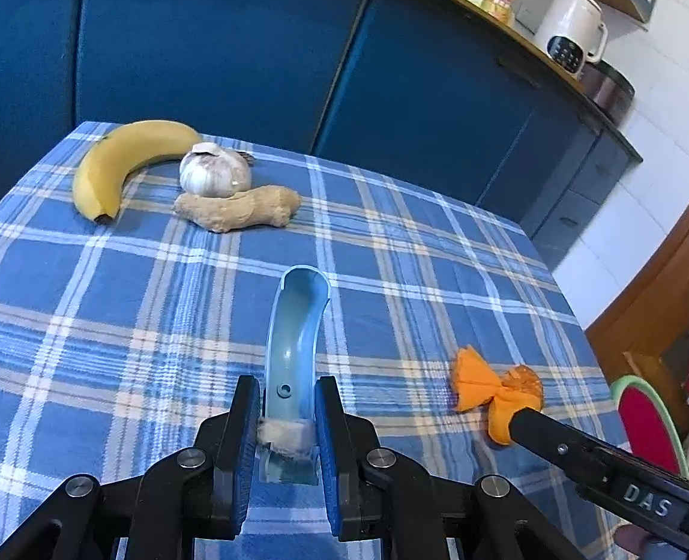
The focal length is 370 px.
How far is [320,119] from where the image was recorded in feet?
1.803

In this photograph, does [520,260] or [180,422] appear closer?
[180,422]

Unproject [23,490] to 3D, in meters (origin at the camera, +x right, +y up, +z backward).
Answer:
(-0.126, -0.086, -0.088)

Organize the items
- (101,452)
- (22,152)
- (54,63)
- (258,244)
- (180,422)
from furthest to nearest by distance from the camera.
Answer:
(22,152) > (54,63) > (258,244) > (180,422) > (101,452)

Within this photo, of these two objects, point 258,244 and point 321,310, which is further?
point 258,244

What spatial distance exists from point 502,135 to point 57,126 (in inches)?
32.57

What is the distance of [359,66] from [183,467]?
56.7 centimetres

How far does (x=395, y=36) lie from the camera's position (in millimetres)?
476

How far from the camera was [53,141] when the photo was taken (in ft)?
1.219

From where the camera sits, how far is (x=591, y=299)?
1273mm

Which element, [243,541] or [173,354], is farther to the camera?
[173,354]

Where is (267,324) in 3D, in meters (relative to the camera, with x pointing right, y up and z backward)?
(-0.043, -0.025, -0.202)

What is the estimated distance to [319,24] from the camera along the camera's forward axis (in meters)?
0.428

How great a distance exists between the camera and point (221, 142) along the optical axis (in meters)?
0.330

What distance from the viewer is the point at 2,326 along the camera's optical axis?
0.129m

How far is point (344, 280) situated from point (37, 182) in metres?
0.253

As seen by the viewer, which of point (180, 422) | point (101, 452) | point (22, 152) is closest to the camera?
point (101, 452)

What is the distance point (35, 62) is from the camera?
283mm

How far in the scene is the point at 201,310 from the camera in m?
0.191

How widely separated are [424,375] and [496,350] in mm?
81

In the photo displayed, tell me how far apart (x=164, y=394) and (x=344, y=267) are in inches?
5.95

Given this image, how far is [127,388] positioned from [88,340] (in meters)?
0.035

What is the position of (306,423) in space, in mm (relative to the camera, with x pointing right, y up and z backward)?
(-12, -48, -117)
